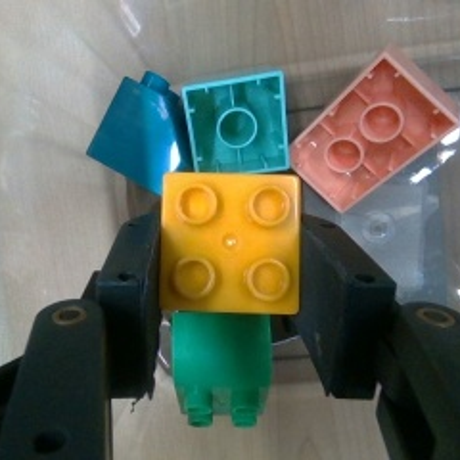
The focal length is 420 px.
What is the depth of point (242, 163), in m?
0.140
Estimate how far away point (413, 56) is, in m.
0.157
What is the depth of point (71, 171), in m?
0.175
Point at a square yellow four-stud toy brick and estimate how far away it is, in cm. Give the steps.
Location: (229, 213)
Edge pixels: (228, 311), (232, 174)
Span in pixels = √((232 - 228)² + (311 - 174)²) = 137 px
Physical span ≈ 3.2 cm
Distance = focal length × physical span / span in pixels = 420 × 3.2 / 137 = 9.8 cm
